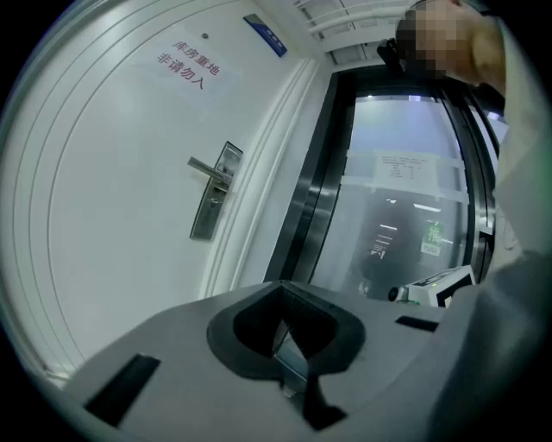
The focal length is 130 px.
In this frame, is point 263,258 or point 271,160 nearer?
point 271,160

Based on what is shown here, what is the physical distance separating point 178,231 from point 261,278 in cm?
43.2

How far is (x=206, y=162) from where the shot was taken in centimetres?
35.0

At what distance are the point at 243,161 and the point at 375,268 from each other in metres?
0.707

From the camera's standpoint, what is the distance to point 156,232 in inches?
11.10

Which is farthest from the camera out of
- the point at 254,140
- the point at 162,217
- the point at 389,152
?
the point at 389,152

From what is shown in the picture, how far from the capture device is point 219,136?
35.6 cm

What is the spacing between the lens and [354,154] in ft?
2.105

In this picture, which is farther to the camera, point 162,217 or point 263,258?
point 263,258

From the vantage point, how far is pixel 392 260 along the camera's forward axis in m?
0.447

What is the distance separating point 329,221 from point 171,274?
2.269 feet

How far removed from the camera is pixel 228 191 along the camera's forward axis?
422mm

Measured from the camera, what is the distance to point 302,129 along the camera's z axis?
604 mm

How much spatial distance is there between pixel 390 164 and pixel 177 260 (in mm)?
1009

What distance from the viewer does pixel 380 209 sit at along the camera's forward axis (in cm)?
52.1

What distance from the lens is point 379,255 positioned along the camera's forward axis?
48.5 cm

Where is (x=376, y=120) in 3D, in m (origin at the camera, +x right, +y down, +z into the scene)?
(0.650, -0.655, 0.604)

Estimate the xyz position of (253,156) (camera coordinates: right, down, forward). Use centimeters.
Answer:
(-8.7, -22.6, 43.3)

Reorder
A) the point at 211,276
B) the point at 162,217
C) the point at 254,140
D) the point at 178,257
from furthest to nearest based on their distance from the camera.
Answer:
1. the point at 254,140
2. the point at 211,276
3. the point at 178,257
4. the point at 162,217

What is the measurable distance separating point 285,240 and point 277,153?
1.271 feet

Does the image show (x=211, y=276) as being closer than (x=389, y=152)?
Yes

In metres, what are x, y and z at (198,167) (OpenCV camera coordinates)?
(-0.197, -0.133, 0.284)

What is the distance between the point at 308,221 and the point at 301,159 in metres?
0.334
